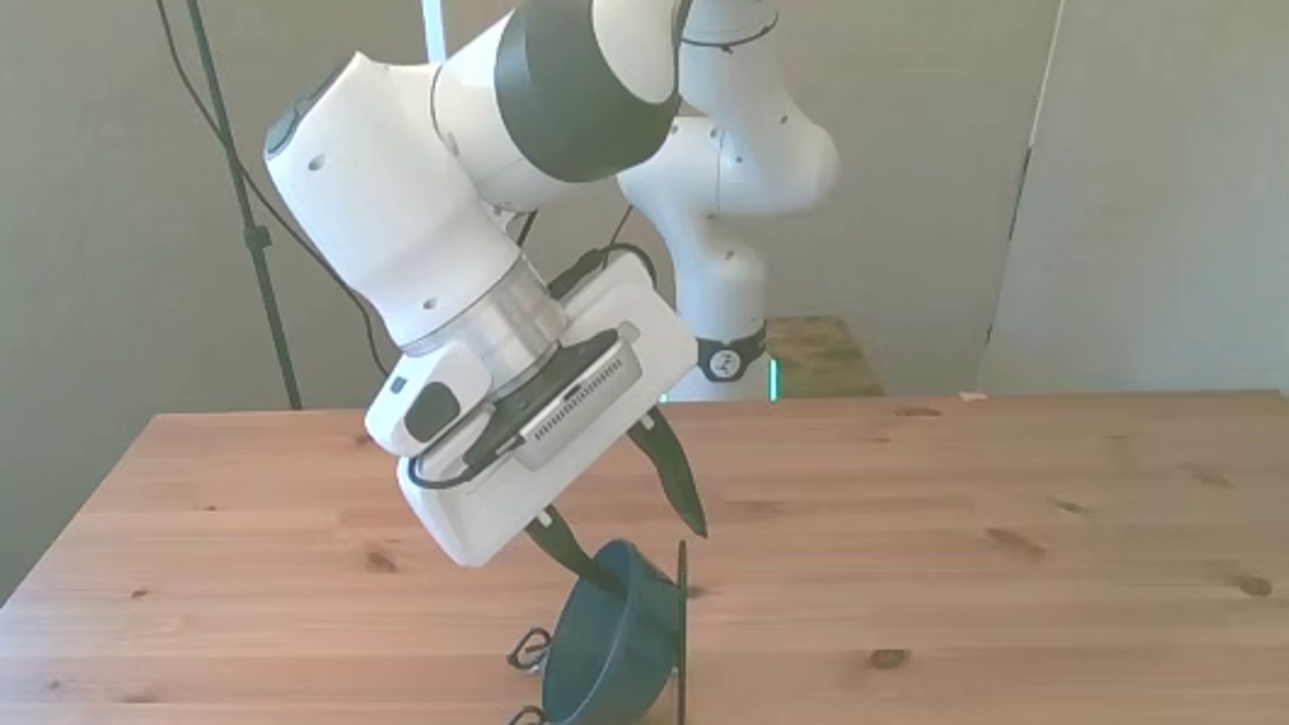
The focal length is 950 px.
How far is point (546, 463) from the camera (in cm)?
55.9
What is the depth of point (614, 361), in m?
0.565
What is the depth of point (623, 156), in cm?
48.5
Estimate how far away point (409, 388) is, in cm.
51.7
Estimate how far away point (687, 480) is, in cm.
60.9
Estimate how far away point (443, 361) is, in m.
0.504
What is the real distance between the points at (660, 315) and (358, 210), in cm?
19.0
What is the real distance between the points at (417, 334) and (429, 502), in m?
0.092
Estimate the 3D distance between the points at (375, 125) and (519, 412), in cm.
17.1
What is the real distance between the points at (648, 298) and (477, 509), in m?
0.161
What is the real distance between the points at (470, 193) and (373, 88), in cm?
6.9
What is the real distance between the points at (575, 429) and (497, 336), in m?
0.084
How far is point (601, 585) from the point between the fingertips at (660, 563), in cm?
4.9
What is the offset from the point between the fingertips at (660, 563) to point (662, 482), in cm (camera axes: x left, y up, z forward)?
-0.1, 5.3, -0.8
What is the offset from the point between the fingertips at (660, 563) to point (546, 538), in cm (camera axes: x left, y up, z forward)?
7.3, 1.9, -5.0
